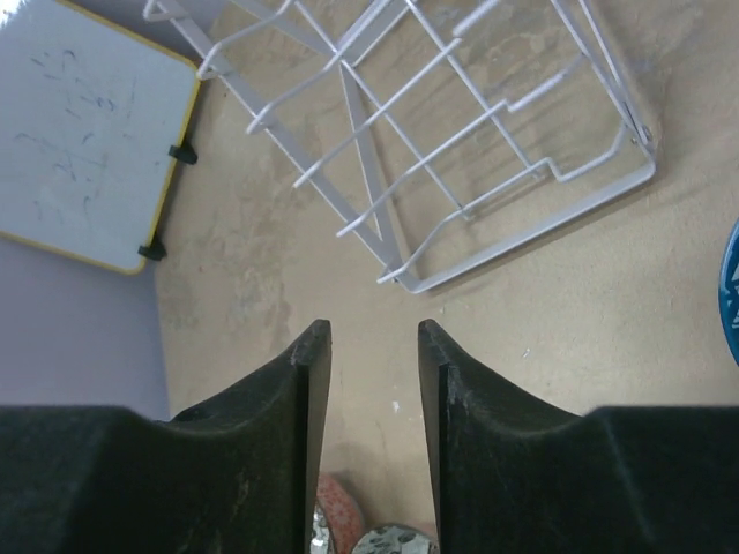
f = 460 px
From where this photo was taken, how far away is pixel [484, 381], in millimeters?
Roughly 93 mm from the viewpoint.
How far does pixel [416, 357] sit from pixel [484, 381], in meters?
Somewhere around 0.215 m.
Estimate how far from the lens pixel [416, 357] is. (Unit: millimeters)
Somewhere near 307 mm.
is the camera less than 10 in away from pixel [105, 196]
No
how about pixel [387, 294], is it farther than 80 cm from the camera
No
